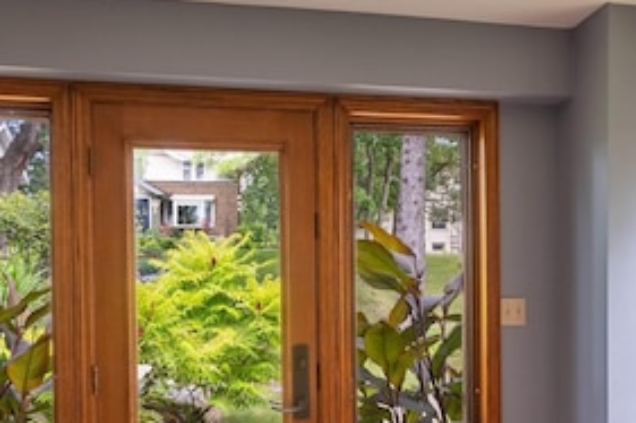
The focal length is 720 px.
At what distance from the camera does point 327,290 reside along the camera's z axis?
2825mm

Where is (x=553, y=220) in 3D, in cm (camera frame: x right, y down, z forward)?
(99, 4, 297)

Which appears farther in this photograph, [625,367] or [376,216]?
[376,216]

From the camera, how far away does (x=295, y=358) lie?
2793 mm

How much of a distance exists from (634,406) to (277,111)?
1.75 meters

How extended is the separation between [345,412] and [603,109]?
4.95ft

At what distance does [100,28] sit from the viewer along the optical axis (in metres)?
2.68

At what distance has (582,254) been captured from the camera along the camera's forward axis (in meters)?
2.74

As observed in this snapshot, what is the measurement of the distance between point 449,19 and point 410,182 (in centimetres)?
64

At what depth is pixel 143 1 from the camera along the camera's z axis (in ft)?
8.91

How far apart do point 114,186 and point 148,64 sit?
0.46 metres

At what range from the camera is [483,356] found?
2.90 m

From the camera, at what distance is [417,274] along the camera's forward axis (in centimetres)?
296

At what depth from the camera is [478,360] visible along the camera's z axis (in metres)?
2.93

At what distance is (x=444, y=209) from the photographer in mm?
3020

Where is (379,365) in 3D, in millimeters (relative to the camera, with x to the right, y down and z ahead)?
(255, 636, 2911)

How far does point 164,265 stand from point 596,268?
5.35ft

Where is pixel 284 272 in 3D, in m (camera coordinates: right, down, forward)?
(-0.13, 0.24, 2.83)

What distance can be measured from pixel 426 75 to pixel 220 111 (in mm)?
792
